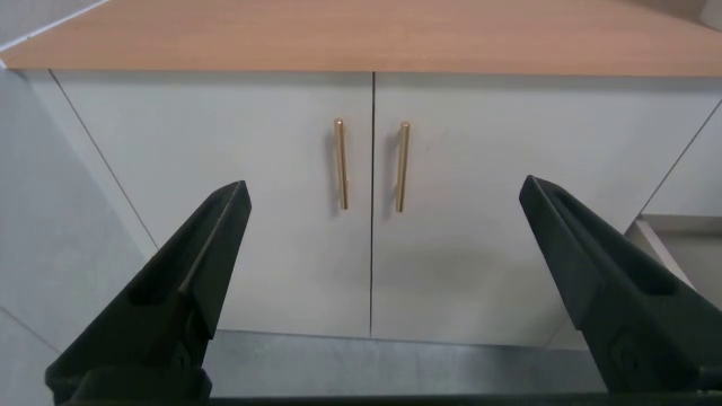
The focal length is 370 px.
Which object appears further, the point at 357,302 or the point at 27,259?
the point at 357,302

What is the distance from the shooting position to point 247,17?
45.1 centimetres

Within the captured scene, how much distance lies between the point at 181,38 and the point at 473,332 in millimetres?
748

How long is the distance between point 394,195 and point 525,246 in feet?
0.80

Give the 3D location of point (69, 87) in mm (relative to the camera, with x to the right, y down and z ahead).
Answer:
(-347, -143, 426)

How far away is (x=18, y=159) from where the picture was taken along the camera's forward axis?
42.5 cm

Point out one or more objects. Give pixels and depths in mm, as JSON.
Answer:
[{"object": "white cabinet doors", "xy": [282, 226], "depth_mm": 576}]

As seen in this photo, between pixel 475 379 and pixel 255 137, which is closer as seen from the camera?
pixel 255 137

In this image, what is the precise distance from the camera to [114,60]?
39.2cm

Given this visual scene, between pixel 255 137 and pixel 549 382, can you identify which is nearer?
pixel 255 137

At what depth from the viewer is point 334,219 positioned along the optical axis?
562 millimetres

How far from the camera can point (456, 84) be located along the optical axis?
399 millimetres

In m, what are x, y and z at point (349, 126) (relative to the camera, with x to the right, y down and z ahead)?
(-0.013, -0.098, 0.444)

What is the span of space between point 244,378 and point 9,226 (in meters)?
0.59

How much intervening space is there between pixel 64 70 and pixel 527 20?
58.3 cm

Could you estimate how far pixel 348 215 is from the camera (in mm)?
555

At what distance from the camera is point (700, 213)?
1.735 feet

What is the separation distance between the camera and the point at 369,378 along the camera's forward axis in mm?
857
